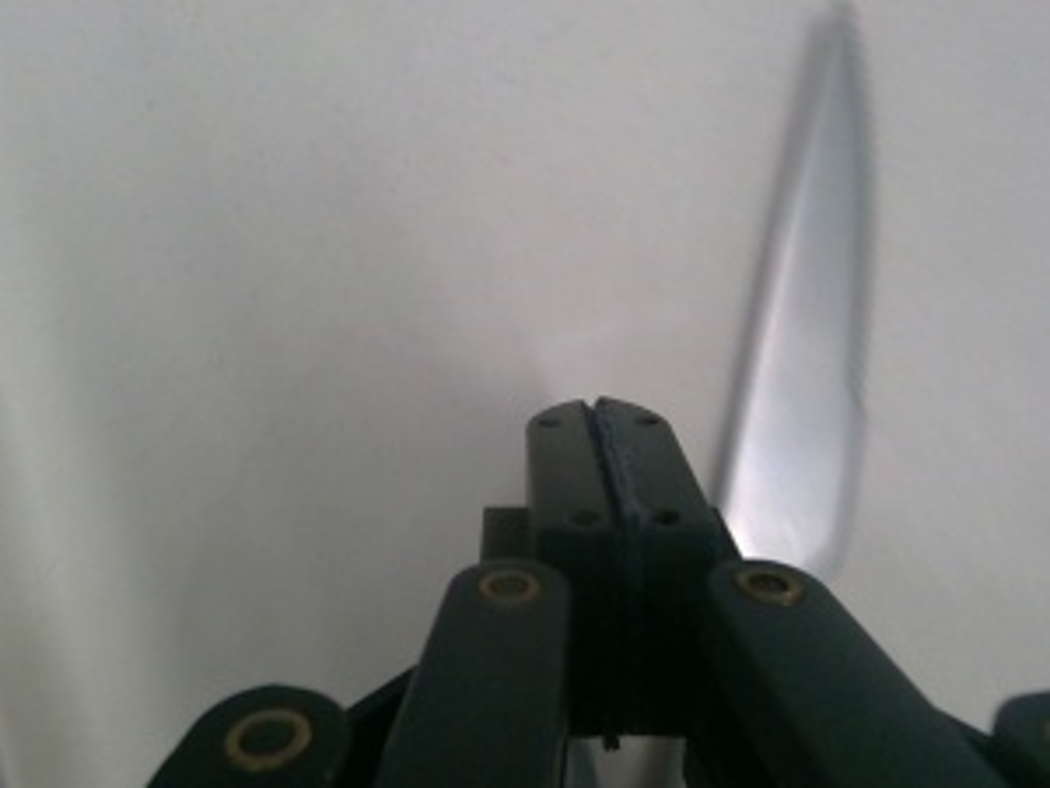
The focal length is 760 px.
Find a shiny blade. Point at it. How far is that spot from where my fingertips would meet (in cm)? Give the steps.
Where the fingertips would meet: at (580, 464), depth ≈ 11.2 cm
Shiny blade: at (792, 457), depth ≈ 12.7 cm
Ahead = object depth − fingertip depth = 12.7 − 11.2 = 1.5 cm
Right of the fingertips ≈ 3.7 cm
Down from the fingertips ≈ 0.0 cm
Total distance = √(ahead² + right² + down²) = √(1.5² + 3.7² + 0.0²) = 4.0 cm
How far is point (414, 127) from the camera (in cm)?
14.0
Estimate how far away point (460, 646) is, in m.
0.06
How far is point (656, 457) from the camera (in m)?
0.09
